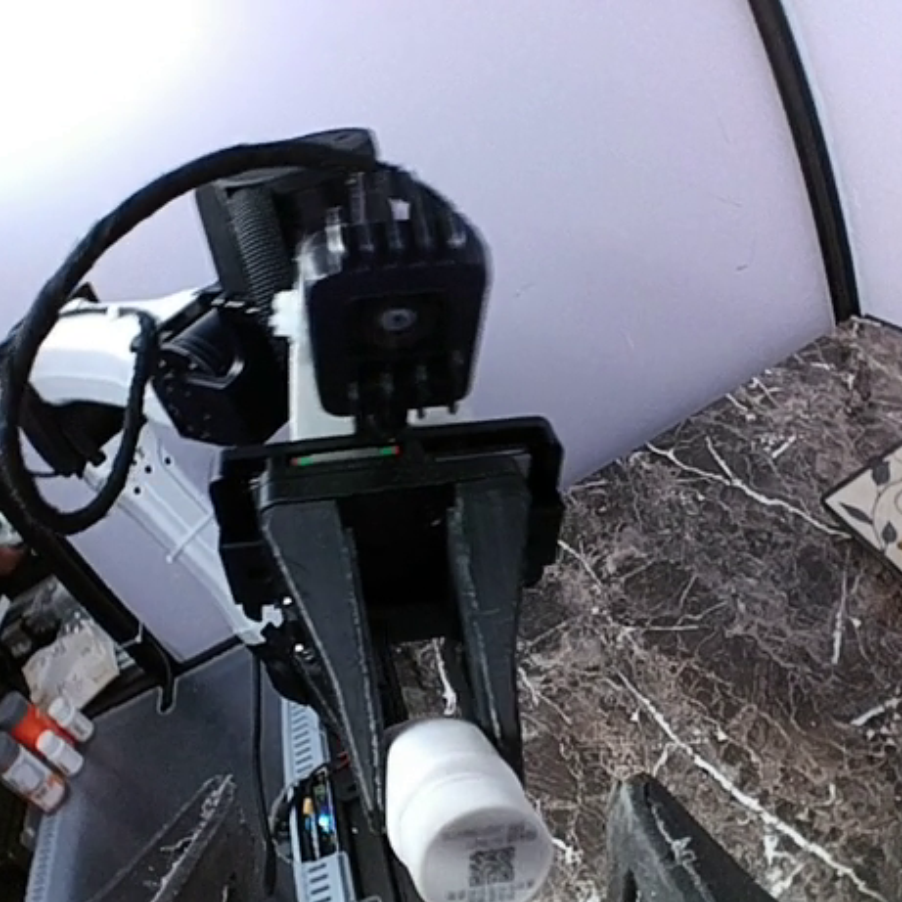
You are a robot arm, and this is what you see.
Relative to the camera, the white pill bottle sits at a depth of 10 centimetres.
